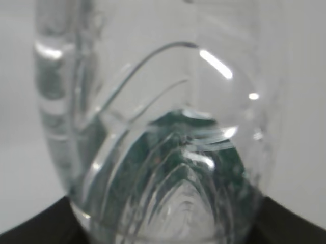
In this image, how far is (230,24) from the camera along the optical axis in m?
0.35

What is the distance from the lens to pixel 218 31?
34.7cm

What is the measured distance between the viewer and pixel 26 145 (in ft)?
1.07

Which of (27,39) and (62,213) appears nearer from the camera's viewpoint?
(62,213)

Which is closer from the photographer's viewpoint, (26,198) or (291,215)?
(291,215)

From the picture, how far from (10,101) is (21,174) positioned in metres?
0.10

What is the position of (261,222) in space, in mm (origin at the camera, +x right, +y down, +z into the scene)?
(26, 29, 68)

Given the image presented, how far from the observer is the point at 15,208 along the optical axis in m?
0.34

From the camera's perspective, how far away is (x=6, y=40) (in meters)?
0.27

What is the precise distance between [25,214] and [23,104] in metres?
0.16

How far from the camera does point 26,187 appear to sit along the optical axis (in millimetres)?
344

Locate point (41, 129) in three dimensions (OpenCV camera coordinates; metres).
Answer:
(-0.163, 0.021, 0.335)

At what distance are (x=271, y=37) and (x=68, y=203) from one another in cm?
34.1

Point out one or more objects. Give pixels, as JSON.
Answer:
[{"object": "bottle", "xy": [168, 153]}]

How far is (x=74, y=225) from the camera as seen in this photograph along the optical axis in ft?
0.22

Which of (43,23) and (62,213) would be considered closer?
(62,213)

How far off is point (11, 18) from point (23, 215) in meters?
0.26

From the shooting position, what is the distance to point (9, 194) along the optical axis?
32.0cm
